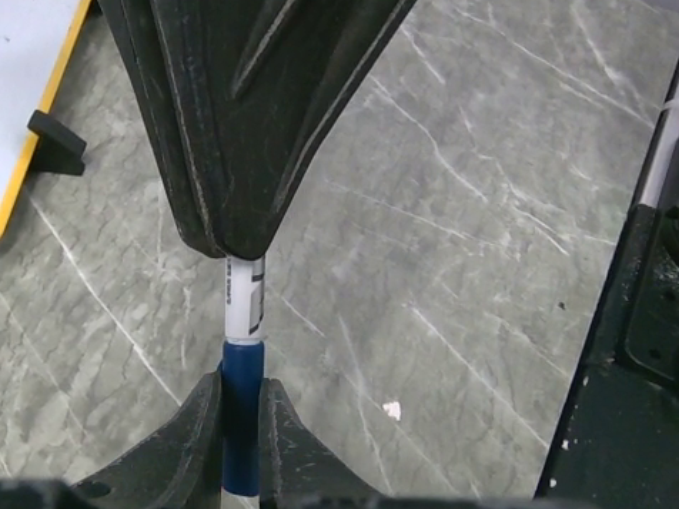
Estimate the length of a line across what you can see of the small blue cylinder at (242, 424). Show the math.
True size ≈ 4.0 cm
Edge pixels: (242, 345), (242, 495)
Size in the image = 495 − 345 = 150 px
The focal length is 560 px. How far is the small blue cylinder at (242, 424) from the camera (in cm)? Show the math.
Distance from the camera = focal length × true size / size in the image = 560 × 4.0 / 150 = 14.9 cm
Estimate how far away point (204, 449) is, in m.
0.10
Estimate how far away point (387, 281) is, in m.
0.30
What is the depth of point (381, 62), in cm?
38.7
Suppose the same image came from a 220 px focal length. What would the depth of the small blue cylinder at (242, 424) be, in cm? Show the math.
Distance from the camera = focal length × true size / size in the image = 220 × 4.0 / 150 = 5.9 cm
